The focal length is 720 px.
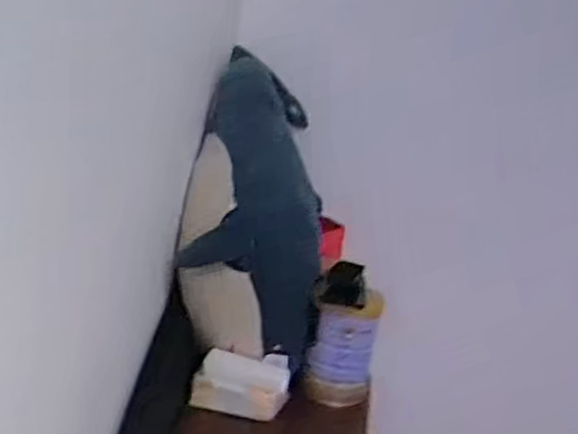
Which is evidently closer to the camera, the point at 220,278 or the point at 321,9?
the point at 220,278

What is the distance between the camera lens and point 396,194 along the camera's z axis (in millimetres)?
1292

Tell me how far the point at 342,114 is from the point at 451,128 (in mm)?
385

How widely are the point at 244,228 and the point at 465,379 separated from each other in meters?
0.429

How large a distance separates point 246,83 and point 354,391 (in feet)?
1.849

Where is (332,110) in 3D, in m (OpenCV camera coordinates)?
(0.093, -0.227, 1.527)

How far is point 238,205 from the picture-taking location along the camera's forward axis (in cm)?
123.2

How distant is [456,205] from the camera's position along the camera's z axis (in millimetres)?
1086

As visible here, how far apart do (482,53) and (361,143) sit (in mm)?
379

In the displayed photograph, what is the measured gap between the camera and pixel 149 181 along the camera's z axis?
131.0 centimetres

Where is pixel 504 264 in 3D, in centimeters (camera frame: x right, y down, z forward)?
(27.9, 6.2, 94.2)

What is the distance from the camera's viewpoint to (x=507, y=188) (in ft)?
3.061

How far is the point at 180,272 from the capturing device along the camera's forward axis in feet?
4.197

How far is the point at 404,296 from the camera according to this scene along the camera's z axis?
126.7 cm

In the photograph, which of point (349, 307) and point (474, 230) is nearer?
point (474, 230)

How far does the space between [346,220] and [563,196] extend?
0.704m

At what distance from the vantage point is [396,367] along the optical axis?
1.243 m

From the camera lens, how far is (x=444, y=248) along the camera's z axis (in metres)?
1.123

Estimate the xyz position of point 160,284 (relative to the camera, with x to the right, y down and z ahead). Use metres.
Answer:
(-0.227, 0.119, 1.251)

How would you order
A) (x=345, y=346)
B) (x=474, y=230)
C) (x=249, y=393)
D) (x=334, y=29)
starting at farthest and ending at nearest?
(x=334, y=29)
(x=345, y=346)
(x=249, y=393)
(x=474, y=230)

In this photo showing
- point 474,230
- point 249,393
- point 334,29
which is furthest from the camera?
point 334,29

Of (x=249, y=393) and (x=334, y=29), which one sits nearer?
(x=249, y=393)

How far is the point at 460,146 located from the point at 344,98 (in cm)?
44.4
